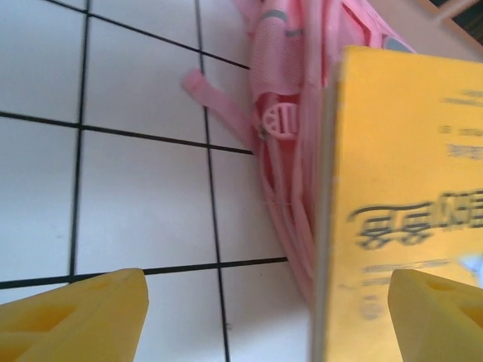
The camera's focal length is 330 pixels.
Suppose the pink strap @ (x=209, y=96) is dragged straight away from the yellow book @ (x=426, y=136). Which way does it move in the camera's view, right or left? Answer: left
Moving the yellow book @ (x=426, y=136) the least distance sideways to touch a side border, which border, left or right, would it touch? Answer: right
Would the pink strap @ (x=209, y=96) need a longer hook than the yellow book @ (x=426, y=136) to pull it in to the camera? Answer: yes
Suppose both were swapped for identical balls at the same spots. Which ball would appear tinier, the yellow book @ (x=426, y=136) or the pink strap @ (x=209, y=96)? Answer: the pink strap
